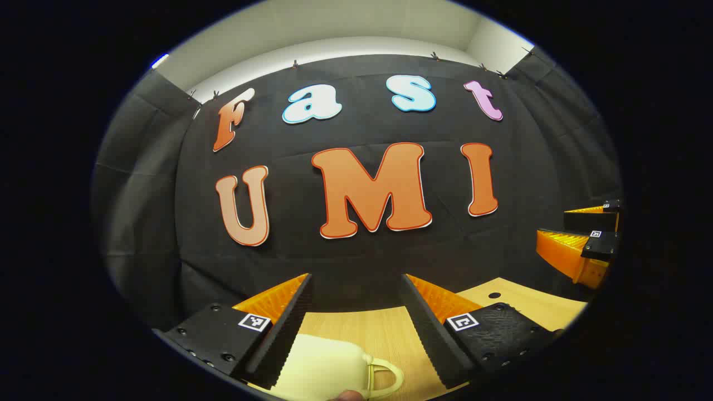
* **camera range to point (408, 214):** 56.2 centimeters
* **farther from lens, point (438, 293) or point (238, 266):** Point (238, 266)
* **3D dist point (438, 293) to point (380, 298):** 61.6 centimeters
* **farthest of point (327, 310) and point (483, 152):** Point (327, 310)
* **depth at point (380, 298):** 60.7 centimeters
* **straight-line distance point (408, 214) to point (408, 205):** 3.3 centimeters
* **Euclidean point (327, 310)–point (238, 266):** 44.3 centimeters
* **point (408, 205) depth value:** 56.1 centimeters
